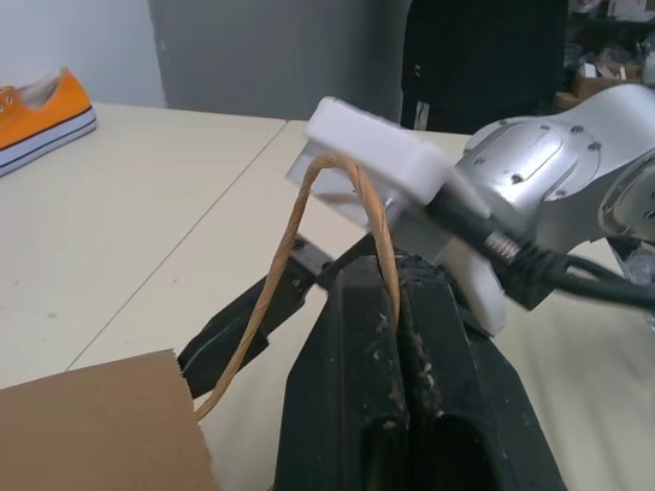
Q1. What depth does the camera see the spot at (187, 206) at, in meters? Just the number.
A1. 0.475

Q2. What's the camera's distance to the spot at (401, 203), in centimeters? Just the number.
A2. 11.4

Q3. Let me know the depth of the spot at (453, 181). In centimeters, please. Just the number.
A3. 11.6

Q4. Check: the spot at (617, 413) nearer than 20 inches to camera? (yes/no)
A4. Yes

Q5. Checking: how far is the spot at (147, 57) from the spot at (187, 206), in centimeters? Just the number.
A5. 61.3

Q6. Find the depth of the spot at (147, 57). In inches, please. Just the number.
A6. 37.0

